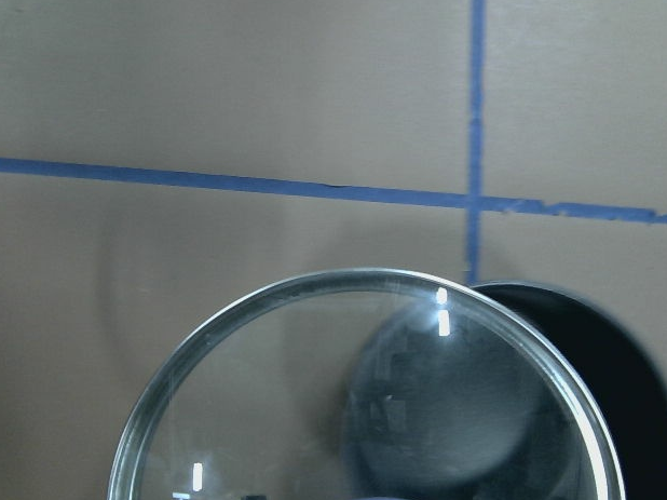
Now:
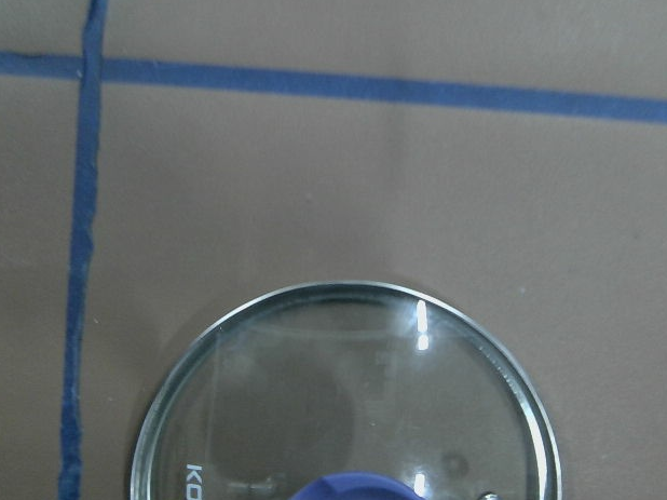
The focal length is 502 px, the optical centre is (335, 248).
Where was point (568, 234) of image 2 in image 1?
[172, 256]
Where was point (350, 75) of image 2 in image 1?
[41, 159]
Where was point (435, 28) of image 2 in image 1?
[93, 132]
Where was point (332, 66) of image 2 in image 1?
[31, 154]
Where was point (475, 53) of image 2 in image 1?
[117, 147]
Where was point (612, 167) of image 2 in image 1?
[201, 215]
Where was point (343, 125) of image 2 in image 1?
[35, 189]
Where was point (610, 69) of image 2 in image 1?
[200, 157]
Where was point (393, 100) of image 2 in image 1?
[66, 174]
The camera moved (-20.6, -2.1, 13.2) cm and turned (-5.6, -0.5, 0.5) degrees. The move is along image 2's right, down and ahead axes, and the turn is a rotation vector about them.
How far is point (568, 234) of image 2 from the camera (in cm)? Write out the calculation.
Match in image 1: (172, 256)
Lens distortion: small
With the camera's turn undone = (172, 256) rotated by (5.6, 0.5, -0.5) degrees = (176, 208)
Shift in x = 176 - 568 = -392 px
Pixels from centre = 176 - 335 = -159 px
Depth = (focal length · move right - pixels from centre · move ahead) / shift = (502 · (-20.6) - (-159) · 13.2) / (-392) = (-10341.2 - (-2098.8)) / (-392) = -8242.4 / (-392) = 21.0 cm
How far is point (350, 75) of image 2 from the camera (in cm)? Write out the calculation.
Match in image 1: (41, 159)
Lens distortion: small
With the camera's turn undone = (41, 159) rotated by (5.6, 0.5, -0.5) degrees = (39, 111)
Shift in x = 39 - 350 = -311 px
Pixels from centre = 39 - 335 = -296 px
Depth = (focal length · move right - pixels from centre · move ahead) / shift = (502 · (-20.6) - (-296) · 13.2) / (-311) = (-10341.2 - (-3907.2)) / (-311) = -6434 / (-311) = 20.7 cm
